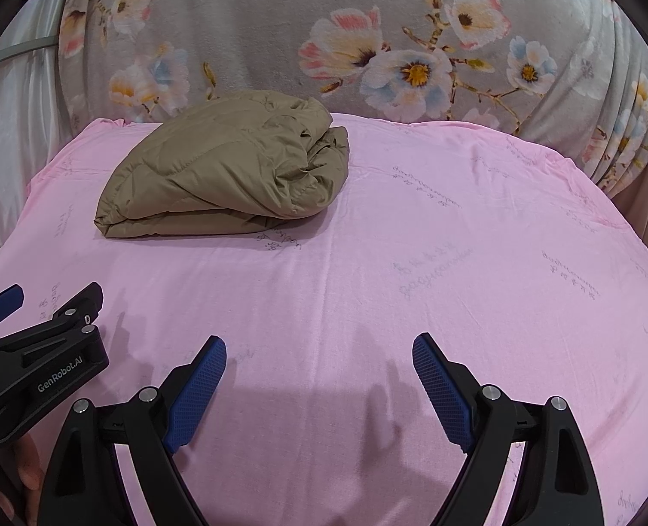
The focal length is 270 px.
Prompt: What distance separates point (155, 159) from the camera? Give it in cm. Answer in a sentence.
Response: Relative to the camera, point (155, 159) sits at a depth of 22.2cm.

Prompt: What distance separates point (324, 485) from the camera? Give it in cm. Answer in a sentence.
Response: Relative to the camera, point (324, 485) sits at a depth of 11.5cm.

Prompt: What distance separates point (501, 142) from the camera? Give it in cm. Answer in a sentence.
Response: Relative to the camera, point (501, 142) sits at a depth of 50.8cm.

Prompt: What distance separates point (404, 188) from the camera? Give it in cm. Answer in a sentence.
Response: Relative to the camera, point (404, 188) sits at a depth of 34.8cm.

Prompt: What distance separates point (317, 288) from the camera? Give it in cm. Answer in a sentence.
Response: Relative to the camera, point (317, 288) sits at a depth of 22.3cm.

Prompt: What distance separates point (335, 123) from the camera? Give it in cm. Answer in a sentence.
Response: Relative to the camera, point (335, 123) sits at a depth of 49.5cm.

